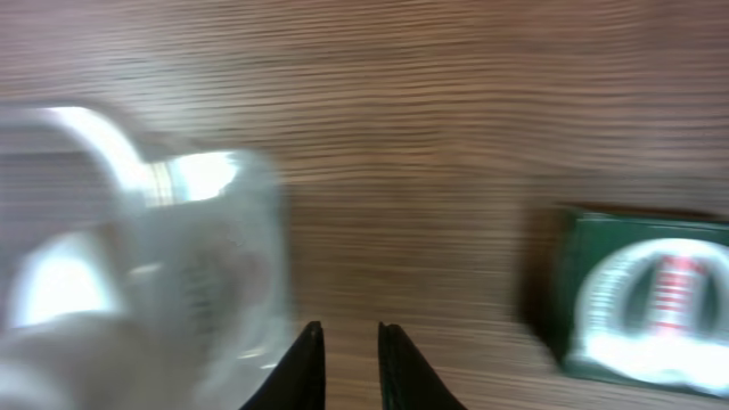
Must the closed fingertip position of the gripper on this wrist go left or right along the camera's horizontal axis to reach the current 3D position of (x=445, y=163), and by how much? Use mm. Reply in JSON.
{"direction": "right", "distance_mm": 36}

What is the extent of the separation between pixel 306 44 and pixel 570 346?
0.16 m

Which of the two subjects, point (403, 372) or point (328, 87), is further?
point (328, 87)

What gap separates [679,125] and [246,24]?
18.2 centimetres

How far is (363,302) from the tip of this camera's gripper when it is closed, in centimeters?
8.0

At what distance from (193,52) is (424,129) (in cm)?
11.1

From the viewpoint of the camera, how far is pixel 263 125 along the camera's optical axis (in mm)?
168

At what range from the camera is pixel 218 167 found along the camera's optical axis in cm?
17.5

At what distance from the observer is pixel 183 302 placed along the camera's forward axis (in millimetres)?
182

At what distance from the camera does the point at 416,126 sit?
15.7 centimetres

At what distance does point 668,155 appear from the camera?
0.471 ft

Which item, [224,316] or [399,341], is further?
[224,316]

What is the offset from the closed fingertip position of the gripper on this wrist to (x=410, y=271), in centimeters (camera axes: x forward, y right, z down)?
(7.3, 2.3, -0.4)

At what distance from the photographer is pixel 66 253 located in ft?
0.63

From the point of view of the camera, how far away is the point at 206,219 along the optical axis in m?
0.18

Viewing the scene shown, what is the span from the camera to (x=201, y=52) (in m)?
0.17

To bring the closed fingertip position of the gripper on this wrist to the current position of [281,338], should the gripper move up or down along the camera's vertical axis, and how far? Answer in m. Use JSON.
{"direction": "down", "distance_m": 0.031}

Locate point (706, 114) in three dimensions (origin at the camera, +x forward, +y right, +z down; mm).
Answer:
(139, 132, -34)

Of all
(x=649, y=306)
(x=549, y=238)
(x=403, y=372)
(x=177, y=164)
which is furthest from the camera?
(x=177, y=164)

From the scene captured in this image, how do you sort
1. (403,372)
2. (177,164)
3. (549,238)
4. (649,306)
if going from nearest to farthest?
(403,372)
(649,306)
(549,238)
(177,164)

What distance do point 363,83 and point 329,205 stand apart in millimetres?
56

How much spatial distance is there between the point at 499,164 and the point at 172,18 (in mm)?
160

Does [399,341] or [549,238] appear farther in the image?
[549,238]

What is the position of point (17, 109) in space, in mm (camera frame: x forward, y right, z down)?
(188, -176, -48)

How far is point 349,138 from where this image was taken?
16.3 centimetres

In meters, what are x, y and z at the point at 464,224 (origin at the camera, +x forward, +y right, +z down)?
(0.161, 0.045, 0.009)

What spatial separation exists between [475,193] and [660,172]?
71mm
